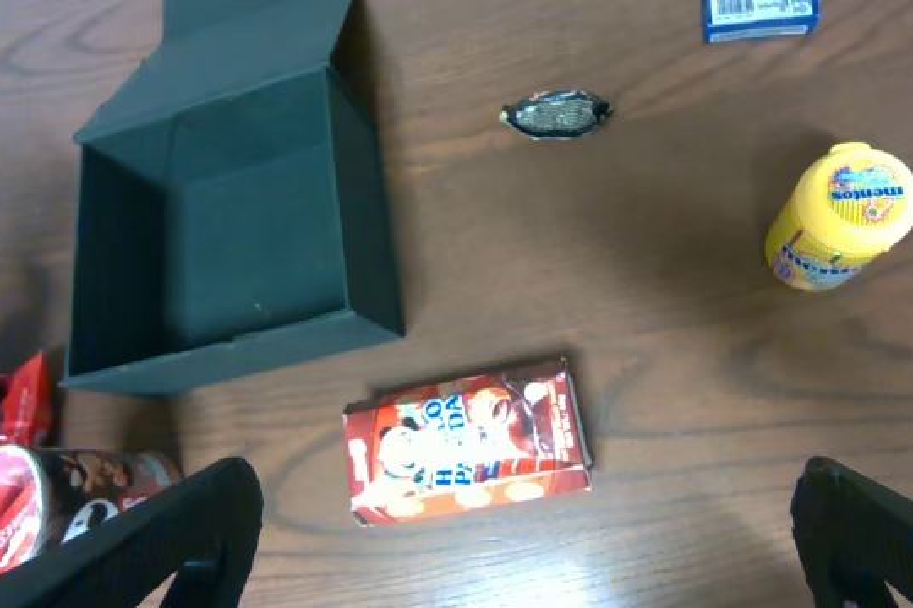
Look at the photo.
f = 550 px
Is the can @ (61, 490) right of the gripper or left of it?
left
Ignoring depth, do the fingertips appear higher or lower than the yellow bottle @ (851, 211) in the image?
lower
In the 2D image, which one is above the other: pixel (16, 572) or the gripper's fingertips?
the gripper's fingertips
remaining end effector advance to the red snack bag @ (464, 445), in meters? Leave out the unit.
0.183
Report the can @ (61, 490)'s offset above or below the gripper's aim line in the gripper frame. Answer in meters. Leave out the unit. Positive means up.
-0.153
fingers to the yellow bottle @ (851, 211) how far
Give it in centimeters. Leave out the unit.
25.2
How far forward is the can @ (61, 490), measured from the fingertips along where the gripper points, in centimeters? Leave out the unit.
16.0
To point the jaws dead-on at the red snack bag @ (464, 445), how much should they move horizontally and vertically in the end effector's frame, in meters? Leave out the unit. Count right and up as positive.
[-0.036, -0.137]
